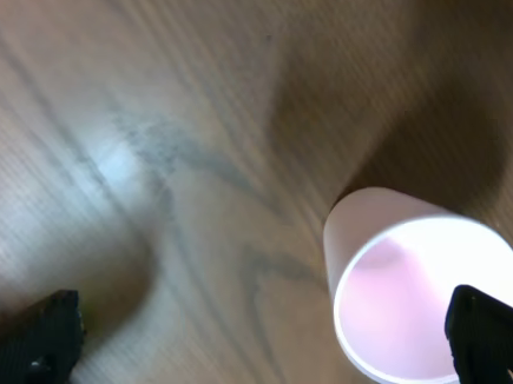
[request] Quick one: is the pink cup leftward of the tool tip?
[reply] No.
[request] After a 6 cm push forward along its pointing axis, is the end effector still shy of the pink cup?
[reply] Yes.
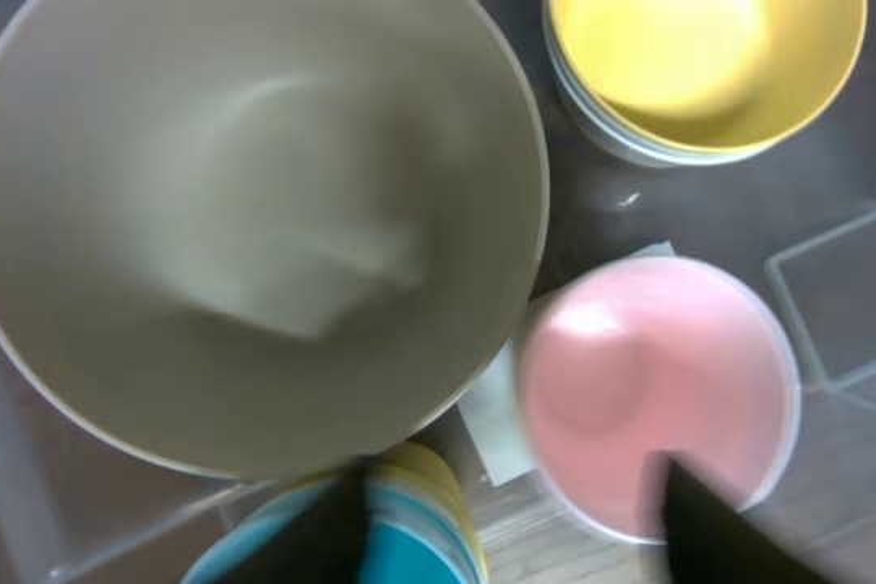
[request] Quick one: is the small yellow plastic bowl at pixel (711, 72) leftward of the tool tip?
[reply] No.
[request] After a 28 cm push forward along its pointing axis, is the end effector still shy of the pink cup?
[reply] No.
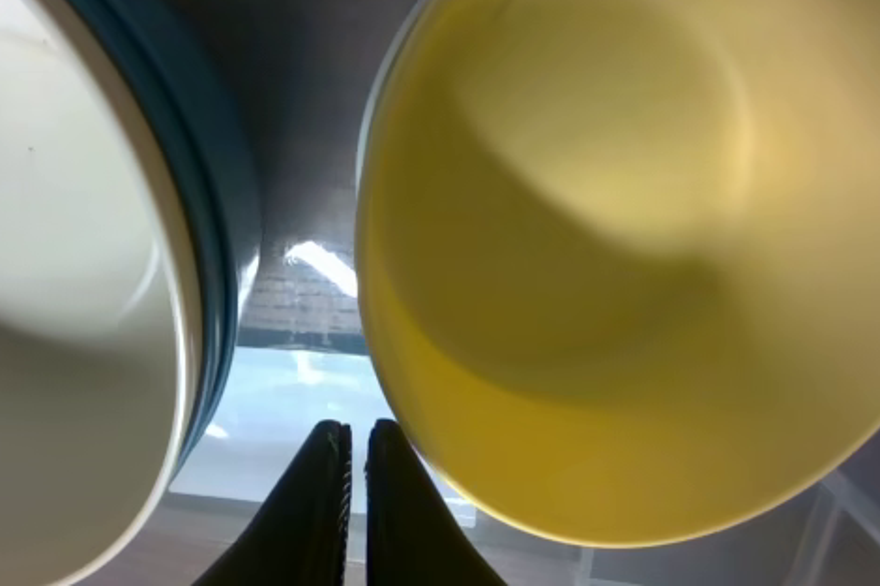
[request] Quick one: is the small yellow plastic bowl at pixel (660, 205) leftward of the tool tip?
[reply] No.
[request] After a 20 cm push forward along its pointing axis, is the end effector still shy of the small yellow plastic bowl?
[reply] No.
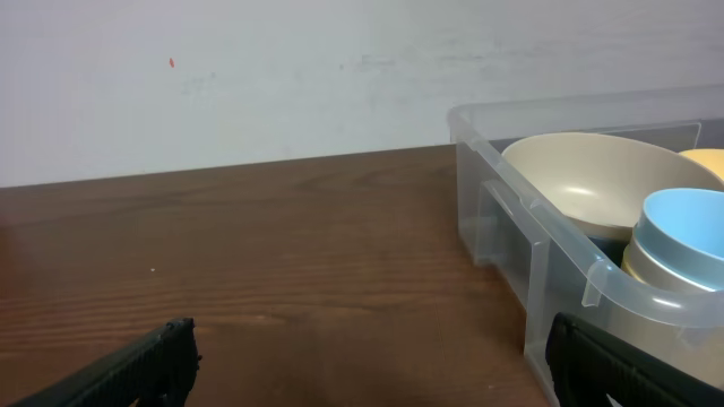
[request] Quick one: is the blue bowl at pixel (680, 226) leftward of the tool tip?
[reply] No.
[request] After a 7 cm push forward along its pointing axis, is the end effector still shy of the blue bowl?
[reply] Yes.
